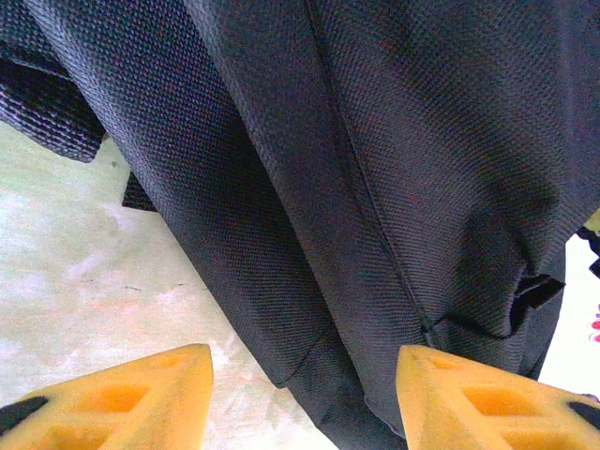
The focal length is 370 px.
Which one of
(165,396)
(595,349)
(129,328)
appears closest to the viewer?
(165,396)

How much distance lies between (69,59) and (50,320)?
0.070 m

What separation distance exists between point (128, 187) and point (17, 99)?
37mm

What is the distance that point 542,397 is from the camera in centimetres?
6.5

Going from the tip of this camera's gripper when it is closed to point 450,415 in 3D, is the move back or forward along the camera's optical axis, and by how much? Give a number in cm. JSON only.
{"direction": "back", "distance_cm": 3.3}

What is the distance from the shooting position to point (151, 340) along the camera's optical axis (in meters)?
0.126

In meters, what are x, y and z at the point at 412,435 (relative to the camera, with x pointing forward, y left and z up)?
(0.082, -0.025, -0.047)

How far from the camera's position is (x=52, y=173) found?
10.0cm

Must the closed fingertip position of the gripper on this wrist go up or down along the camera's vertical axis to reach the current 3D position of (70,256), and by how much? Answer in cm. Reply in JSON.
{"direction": "up", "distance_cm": 2.1}

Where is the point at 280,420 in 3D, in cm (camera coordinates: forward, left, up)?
(18.1, 1.0, -9.7)

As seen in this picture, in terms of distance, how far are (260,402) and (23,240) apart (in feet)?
0.391

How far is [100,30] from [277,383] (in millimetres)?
139

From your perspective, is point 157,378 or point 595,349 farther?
point 595,349

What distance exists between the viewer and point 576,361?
2.153ft

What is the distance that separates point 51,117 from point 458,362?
0.360 feet

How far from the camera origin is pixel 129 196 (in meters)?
0.115

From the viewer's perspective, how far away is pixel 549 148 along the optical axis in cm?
9.3

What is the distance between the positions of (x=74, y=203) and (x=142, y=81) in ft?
0.138

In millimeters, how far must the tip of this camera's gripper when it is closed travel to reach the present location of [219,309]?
61

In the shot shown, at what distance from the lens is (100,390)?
0.228 ft

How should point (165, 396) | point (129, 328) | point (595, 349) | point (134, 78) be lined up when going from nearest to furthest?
point (165, 396)
point (134, 78)
point (129, 328)
point (595, 349)

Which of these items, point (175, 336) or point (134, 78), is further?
point (175, 336)

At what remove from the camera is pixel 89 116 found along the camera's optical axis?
93mm

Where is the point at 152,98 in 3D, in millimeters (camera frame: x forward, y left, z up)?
(92, 37, 31)

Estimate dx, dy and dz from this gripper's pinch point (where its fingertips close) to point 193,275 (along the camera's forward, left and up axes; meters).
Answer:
(0.041, 0.040, 0.011)

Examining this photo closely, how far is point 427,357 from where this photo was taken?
80 mm

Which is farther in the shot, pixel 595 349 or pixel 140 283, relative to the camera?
pixel 595 349
